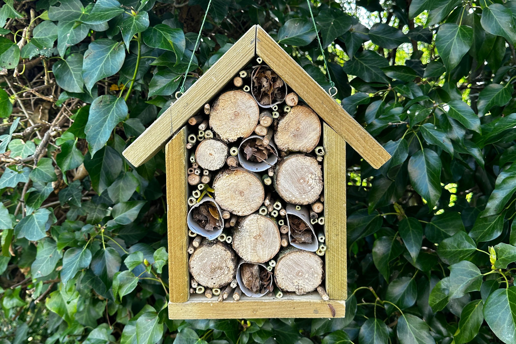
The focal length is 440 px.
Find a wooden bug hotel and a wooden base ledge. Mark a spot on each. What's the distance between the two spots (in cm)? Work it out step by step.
Wooden bug hotel: at (256, 189), depth ≈ 47.1 cm
Wooden base ledge: at (256, 307), depth ≈ 48.4 cm
Difference in the image plane ≈ 12.9 cm
Depth difference = 48.4 − 47.1 = 1.3 cm
Straight-line distance = √(difference in the image plane² + depth difference²) = √(12.9² + 1.3²) = 13.0 cm
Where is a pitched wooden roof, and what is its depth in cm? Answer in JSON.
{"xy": [226, 73], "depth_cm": 45.8}
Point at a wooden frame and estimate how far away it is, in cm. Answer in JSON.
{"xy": [262, 303], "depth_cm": 48.3}
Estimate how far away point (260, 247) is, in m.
0.478
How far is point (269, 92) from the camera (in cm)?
48.0
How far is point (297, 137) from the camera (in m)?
0.470
